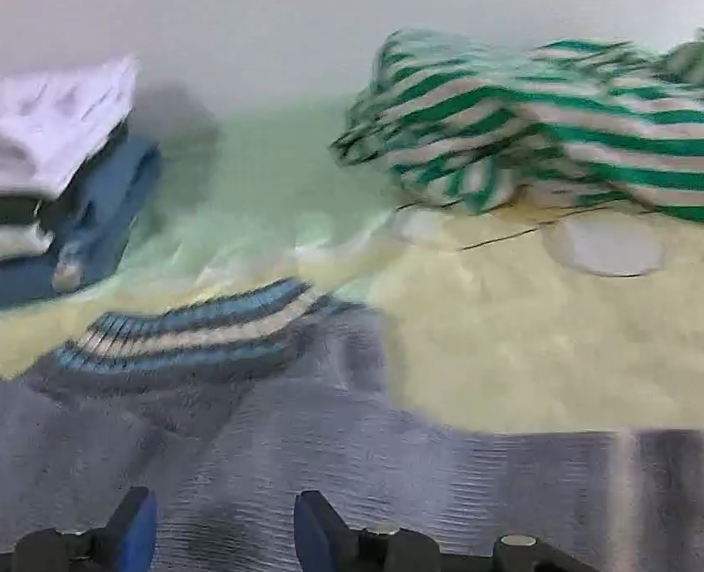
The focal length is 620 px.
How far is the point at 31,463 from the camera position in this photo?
0.757 ft

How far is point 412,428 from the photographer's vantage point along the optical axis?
212mm

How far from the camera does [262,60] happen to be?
1.670ft

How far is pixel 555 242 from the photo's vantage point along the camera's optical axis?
12.67 inches

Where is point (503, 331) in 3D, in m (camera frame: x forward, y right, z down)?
(0.275, 0.069, 0.019)

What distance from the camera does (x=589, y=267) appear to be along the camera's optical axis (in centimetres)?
29.9

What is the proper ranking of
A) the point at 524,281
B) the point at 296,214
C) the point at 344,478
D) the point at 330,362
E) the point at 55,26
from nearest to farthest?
the point at 344,478, the point at 330,362, the point at 524,281, the point at 296,214, the point at 55,26

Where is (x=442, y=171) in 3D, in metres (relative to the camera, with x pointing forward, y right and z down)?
(0.359, 0.054, -0.068)

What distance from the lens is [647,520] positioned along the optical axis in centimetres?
18.2

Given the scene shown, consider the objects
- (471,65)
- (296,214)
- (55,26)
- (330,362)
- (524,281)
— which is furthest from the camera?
(55,26)

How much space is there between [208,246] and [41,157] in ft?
0.397

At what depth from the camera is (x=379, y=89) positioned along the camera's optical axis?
0.422m

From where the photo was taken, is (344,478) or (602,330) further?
(602,330)

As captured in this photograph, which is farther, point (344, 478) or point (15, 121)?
point (15, 121)

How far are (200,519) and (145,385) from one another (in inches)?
4.02

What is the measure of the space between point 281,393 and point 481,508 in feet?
0.263

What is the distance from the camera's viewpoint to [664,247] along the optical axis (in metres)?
0.299

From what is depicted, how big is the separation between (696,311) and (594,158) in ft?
0.344

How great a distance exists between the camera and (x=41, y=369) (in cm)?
29.2

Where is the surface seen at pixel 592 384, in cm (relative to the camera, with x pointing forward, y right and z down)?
(23.9, 10.0, 3.8)

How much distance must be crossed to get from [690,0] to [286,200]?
40.8 centimetres

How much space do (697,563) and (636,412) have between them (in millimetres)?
70

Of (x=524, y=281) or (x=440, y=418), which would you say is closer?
(x=440, y=418)
